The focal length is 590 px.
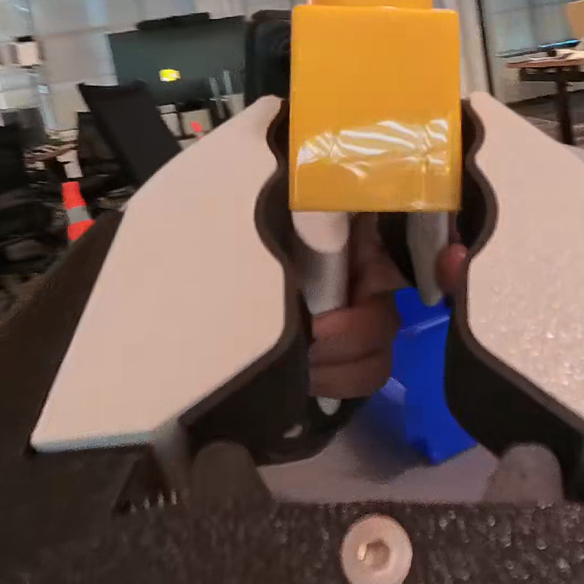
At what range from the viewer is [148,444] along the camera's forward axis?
71mm

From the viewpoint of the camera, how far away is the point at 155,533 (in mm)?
60

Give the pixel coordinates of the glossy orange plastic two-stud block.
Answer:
[373,107]

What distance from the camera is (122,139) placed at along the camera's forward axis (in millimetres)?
1122

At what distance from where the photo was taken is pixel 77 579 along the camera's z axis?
59mm

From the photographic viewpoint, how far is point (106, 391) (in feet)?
0.247

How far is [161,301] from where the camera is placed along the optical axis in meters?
0.083

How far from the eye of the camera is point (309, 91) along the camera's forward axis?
9.9 centimetres

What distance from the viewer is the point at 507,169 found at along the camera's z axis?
0.095 m
